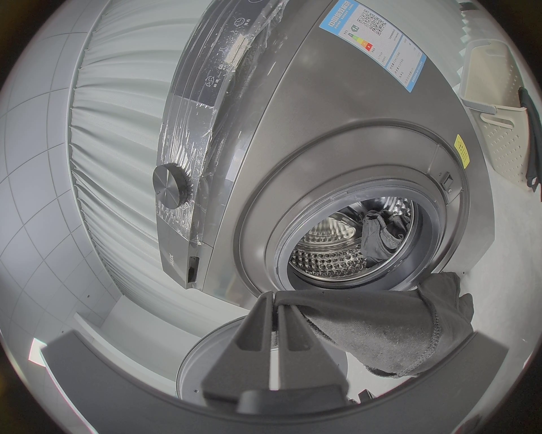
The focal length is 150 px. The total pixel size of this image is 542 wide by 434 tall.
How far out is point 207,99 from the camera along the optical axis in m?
0.111

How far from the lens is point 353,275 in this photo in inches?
14.78

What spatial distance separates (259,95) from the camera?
110mm

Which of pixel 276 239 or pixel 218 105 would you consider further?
pixel 276 239

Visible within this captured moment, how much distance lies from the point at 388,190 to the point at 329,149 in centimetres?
9.1

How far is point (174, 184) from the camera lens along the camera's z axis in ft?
0.500

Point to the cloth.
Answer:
(383, 328)

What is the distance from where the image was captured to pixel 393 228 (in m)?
0.348

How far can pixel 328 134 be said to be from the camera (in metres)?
0.126

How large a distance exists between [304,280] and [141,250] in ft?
5.447

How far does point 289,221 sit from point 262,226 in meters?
0.039

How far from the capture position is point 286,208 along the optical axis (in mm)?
186

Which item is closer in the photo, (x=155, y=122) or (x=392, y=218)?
(x=392, y=218)

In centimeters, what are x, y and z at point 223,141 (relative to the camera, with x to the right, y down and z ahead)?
(-4.9, -7.7, 13.5)

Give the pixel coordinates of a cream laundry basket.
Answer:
(497,112)

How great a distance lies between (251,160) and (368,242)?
0.420 meters

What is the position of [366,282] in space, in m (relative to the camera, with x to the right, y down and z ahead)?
(0.254, 0.176, 0.330)

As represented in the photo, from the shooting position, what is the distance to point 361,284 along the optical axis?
336 millimetres

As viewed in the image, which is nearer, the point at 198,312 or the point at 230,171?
the point at 230,171
